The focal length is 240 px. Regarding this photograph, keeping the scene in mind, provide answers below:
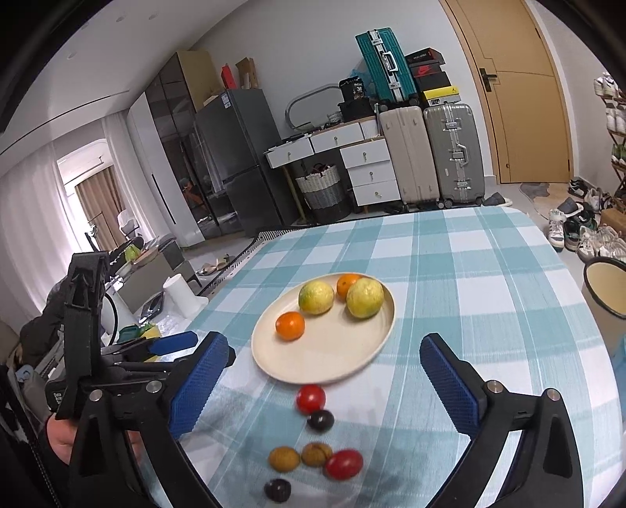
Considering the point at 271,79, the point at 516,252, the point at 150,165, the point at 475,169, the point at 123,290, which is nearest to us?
the point at 516,252

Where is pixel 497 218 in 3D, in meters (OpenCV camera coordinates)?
(0.363, -0.110, 0.399)

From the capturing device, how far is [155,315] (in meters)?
0.76

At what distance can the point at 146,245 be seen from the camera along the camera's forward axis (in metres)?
1.69

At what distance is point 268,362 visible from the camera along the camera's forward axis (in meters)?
0.28

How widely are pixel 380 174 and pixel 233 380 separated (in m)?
1.64

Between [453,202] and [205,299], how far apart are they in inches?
63.21

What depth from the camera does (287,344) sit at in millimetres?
313

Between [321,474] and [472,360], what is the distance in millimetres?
185

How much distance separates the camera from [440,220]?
47.1 cm

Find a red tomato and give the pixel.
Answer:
(310, 399)

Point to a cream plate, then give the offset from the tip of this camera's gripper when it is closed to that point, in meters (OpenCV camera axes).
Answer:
[337, 352], offset (0.014, 0.061, 0.147)

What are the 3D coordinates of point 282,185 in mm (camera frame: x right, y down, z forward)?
(-384, -782, 2070)

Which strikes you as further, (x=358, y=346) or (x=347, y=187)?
(x=347, y=187)

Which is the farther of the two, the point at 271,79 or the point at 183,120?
the point at 183,120

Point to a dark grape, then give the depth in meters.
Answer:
(320, 420), 0.186 meters

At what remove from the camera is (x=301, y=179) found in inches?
71.24

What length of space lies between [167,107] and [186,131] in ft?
1.53

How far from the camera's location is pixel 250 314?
410mm

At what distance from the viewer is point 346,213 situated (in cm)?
194.4
